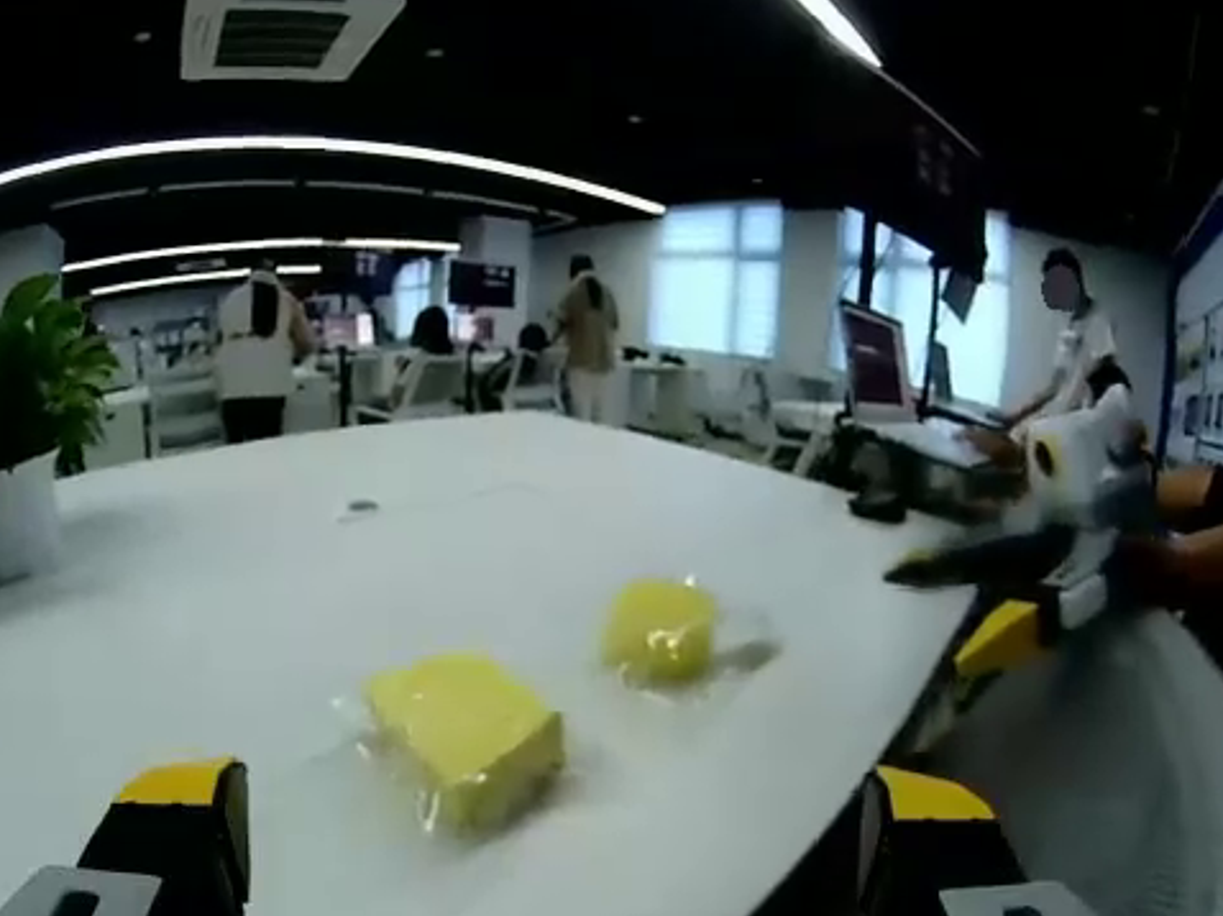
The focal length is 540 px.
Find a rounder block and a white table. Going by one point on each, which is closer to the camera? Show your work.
Rounder block: at (661, 628), depth: about 33.3 cm
White table: at (223, 594), depth: about 41.1 cm
Compare the depths: 33.3 < 41.1
Closer to the camera: rounder block
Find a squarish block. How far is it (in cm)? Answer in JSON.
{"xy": [461, 735], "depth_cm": 23.2}
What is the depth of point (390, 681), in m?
0.263
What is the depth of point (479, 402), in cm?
356.0
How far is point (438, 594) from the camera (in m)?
0.447
